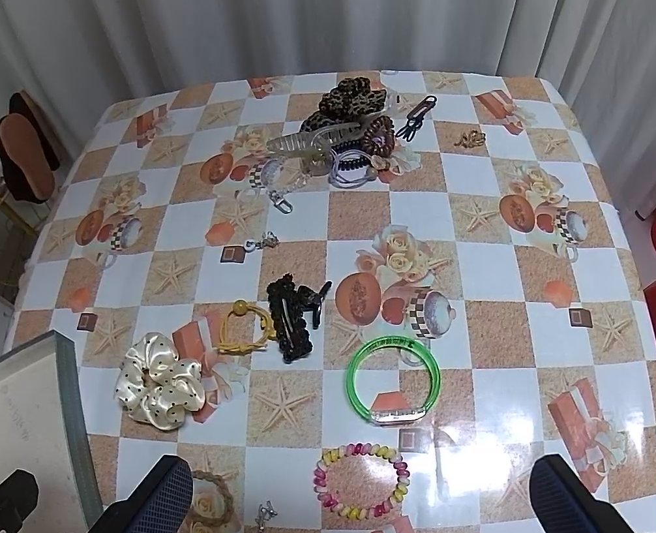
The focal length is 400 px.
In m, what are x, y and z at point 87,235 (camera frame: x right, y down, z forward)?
(-0.301, -0.052, 0.441)

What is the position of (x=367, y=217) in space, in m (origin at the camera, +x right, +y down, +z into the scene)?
(0.040, -0.051, 0.416)

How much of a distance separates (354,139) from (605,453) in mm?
428

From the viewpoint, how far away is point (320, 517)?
269 mm

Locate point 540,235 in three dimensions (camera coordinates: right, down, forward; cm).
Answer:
(22.7, -4.1, 39.2)

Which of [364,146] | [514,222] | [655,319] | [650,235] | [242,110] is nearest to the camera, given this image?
[514,222]

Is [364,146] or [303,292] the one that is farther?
[364,146]

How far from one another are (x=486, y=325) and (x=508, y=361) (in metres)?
0.039

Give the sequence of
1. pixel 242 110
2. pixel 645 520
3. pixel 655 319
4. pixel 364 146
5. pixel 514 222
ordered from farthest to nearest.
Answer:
1. pixel 655 319
2. pixel 242 110
3. pixel 364 146
4. pixel 514 222
5. pixel 645 520

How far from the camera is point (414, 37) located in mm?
646

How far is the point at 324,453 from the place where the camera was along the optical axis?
29.7cm

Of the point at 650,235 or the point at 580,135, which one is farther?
the point at 650,235

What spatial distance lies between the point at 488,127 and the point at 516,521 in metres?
0.465

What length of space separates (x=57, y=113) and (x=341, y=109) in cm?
73.8

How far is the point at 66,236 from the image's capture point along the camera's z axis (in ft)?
1.462

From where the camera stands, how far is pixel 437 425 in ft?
0.987

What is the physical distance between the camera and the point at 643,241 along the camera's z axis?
3.427 ft

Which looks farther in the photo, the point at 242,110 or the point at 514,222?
the point at 242,110

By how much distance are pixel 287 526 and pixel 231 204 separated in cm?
33.2

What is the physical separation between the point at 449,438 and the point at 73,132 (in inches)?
39.26

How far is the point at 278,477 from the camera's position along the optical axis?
0.289 meters

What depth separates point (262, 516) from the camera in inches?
10.70

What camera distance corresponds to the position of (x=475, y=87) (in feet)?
1.755
